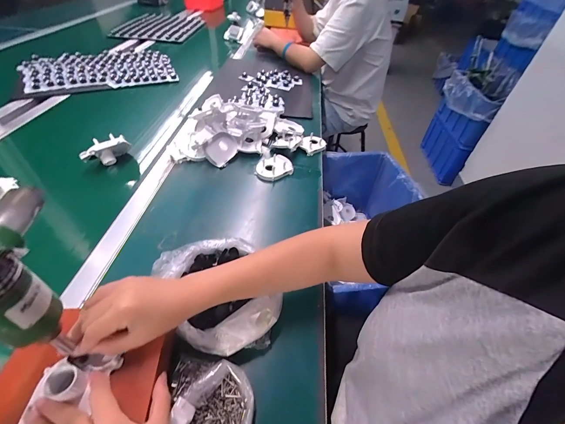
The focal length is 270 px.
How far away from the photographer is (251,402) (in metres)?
0.319

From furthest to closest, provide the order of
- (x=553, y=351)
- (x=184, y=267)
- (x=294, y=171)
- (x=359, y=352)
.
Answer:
(x=294, y=171), (x=184, y=267), (x=359, y=352), (x=553, y=351)

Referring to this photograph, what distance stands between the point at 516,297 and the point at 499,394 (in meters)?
0.066

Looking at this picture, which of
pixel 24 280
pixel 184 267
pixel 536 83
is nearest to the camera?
pixel 24 280

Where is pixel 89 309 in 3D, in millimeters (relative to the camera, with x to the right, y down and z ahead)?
(-198, 100, 280)

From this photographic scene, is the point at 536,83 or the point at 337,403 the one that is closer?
the point at 337,403

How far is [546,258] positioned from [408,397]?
158mm

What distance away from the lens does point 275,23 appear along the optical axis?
1.451 m

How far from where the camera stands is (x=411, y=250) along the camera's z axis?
287 millimetres

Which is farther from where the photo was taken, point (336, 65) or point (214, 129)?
point (336, 65)

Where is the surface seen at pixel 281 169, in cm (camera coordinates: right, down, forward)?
(-0.2, -9.8, 63.3)

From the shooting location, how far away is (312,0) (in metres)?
1.236

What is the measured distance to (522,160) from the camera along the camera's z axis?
1.321m

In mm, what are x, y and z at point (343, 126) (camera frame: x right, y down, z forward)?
(290, -403, 1297)

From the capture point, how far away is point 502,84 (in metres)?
1.404

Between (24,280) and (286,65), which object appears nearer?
(24,280)

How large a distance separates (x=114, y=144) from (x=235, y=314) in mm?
473

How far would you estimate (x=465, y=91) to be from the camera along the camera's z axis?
145.3cm

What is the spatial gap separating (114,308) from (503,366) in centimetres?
32.4

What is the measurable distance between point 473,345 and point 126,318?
301 mm

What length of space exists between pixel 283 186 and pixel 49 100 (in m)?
0.759

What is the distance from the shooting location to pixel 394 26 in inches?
83.95

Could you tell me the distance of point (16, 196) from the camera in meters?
0.230
